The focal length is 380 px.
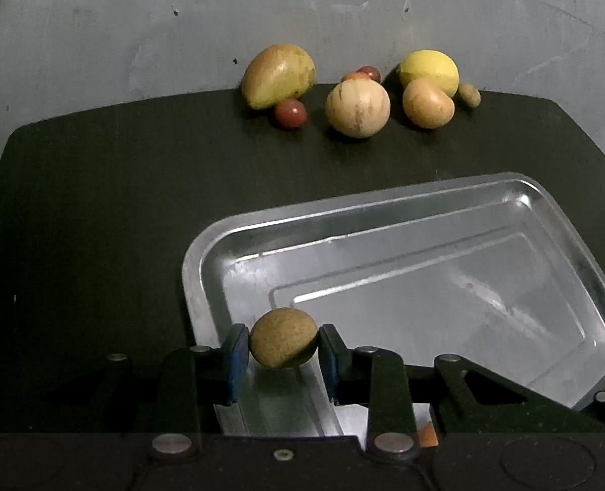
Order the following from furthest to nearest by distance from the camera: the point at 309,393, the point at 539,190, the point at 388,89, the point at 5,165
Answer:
the point at 388,89 → the point at 539,190 → the point at 5,165 → the point at 309,393

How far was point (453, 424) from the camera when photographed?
2.67 inches

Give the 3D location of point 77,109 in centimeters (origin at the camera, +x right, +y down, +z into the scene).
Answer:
(-20.6, -12.6, 28.9)

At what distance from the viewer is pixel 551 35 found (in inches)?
12.98

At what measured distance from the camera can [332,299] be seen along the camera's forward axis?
0.636 ft

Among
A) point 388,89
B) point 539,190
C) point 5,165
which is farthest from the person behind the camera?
point 388,89

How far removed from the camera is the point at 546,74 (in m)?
0.38

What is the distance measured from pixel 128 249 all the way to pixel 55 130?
0.15 metres

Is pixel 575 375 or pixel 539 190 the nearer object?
pixel 575 375

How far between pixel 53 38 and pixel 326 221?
0.894 ft

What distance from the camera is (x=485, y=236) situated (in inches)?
9.38

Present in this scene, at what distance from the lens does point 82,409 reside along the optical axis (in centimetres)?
6.5

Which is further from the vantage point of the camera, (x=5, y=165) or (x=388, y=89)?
(x=388, y=89)

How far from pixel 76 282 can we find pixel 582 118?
2.183 ft

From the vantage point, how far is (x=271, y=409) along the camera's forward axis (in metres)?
0.16

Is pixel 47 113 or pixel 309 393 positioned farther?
pixel 47 113

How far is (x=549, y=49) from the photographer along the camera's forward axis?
346 millimetres

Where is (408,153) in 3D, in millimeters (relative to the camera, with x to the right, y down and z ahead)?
(82, -71, 280)

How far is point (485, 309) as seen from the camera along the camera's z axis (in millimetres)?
204

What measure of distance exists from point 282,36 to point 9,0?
243 millimetres

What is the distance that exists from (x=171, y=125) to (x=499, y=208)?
10.01 inches

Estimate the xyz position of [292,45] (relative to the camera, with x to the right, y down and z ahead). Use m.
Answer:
(-0.007, -0.160, 0.273)

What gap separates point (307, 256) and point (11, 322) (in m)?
0.17
